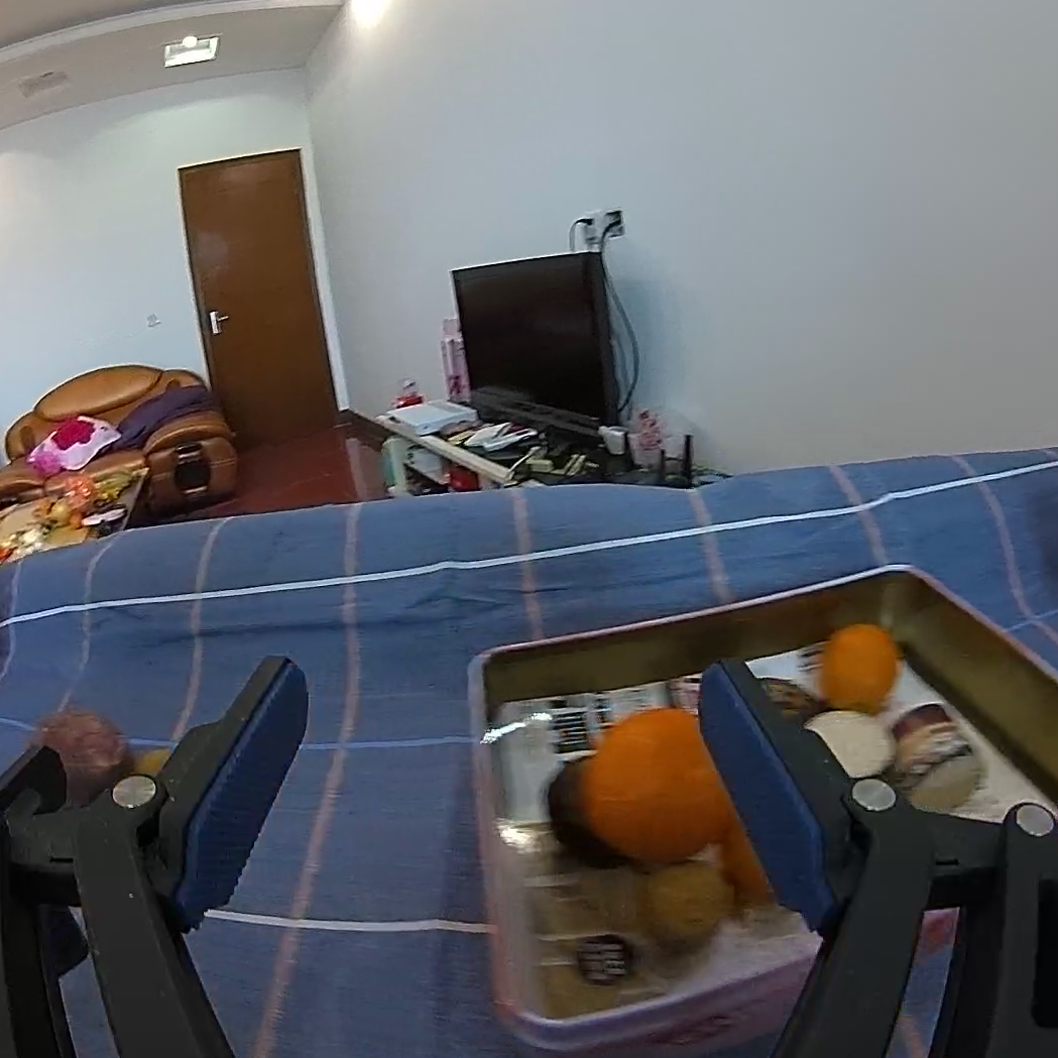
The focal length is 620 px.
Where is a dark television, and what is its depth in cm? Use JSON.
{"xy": [534, 321], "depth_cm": 171.1}
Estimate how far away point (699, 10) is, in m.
1.021
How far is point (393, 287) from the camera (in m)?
3.027
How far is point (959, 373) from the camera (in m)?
0.834
